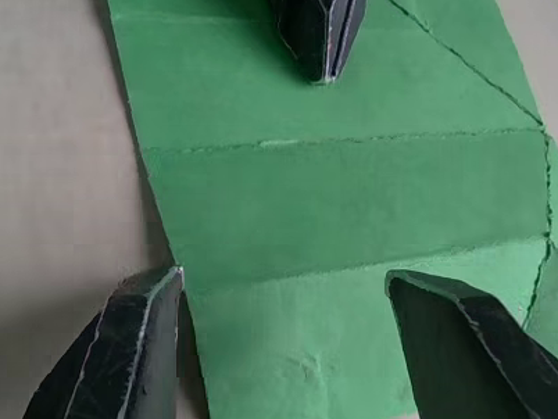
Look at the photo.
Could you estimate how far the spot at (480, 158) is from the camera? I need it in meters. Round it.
About 0.17 m
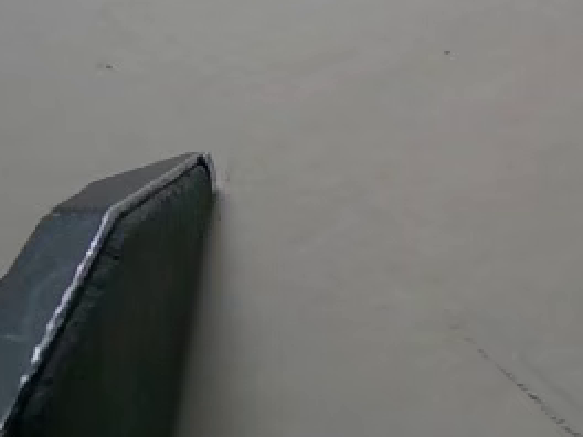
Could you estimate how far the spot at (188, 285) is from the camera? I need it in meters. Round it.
About 0.10 m
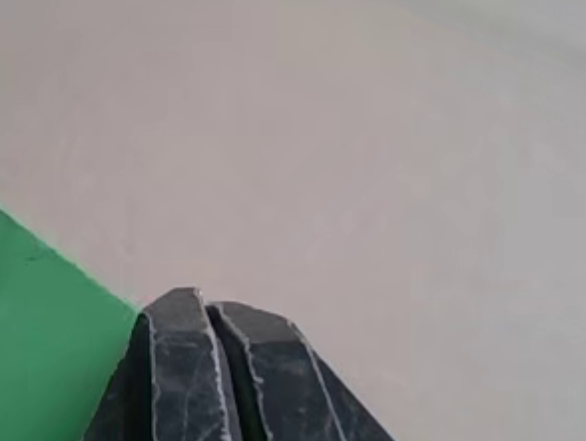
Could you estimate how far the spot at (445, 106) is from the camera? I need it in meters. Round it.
About 0.14 m
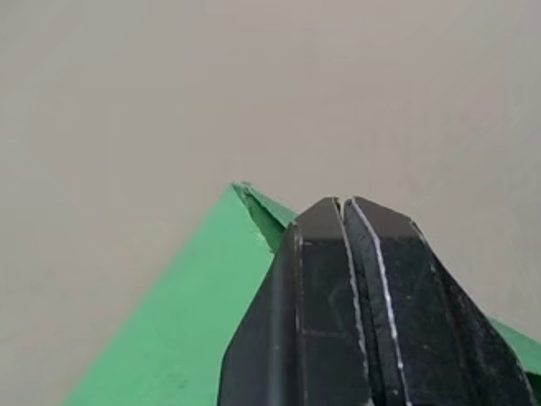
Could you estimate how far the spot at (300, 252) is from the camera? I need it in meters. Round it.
About 0.07 m
